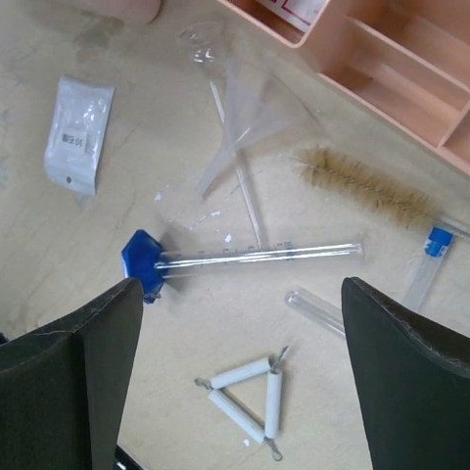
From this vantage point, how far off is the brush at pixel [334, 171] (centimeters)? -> 29.3
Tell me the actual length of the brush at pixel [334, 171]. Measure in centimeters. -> 9.8
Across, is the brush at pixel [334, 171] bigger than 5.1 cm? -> no
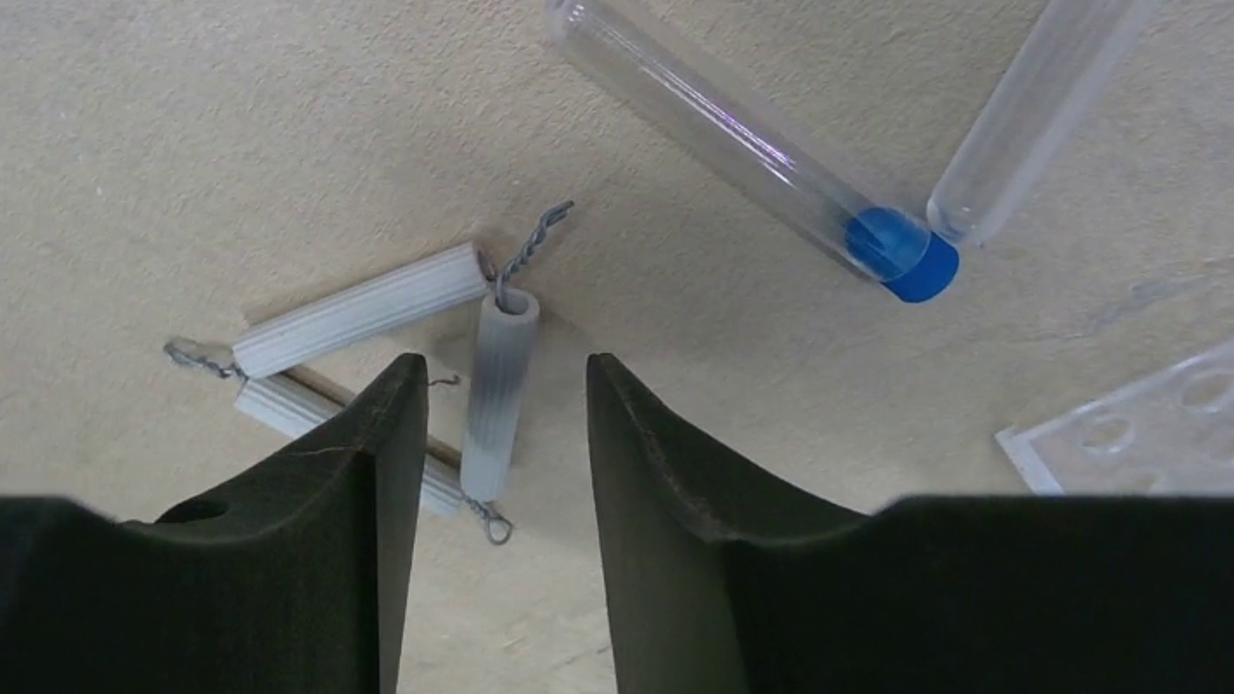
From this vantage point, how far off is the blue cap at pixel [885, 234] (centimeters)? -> 12.9
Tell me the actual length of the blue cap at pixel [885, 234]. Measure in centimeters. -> 2.0
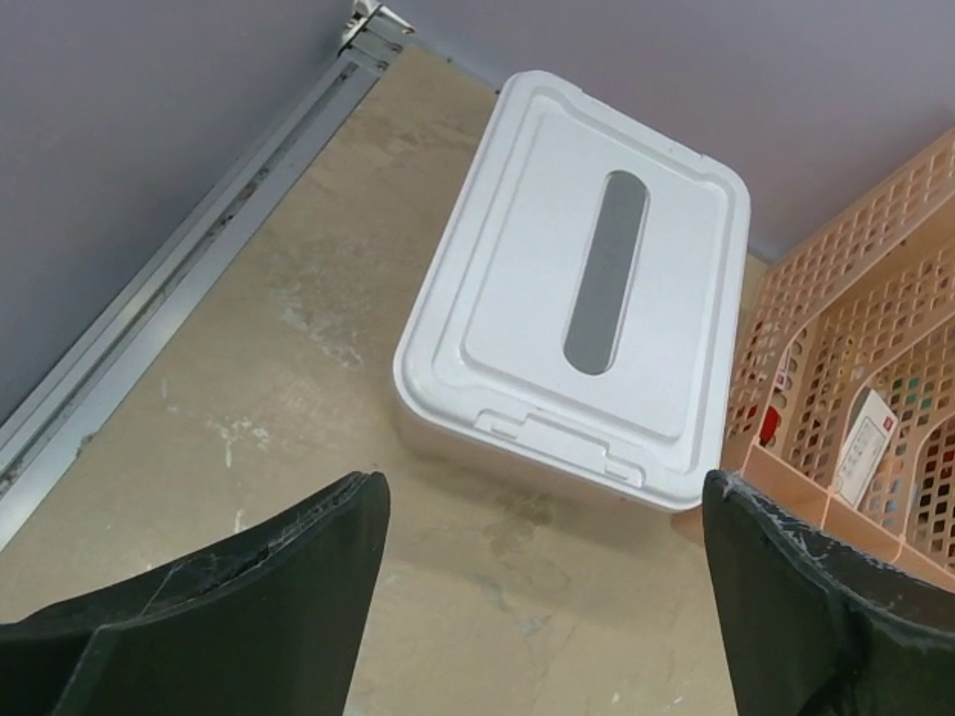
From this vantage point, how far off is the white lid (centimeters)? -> 40.4
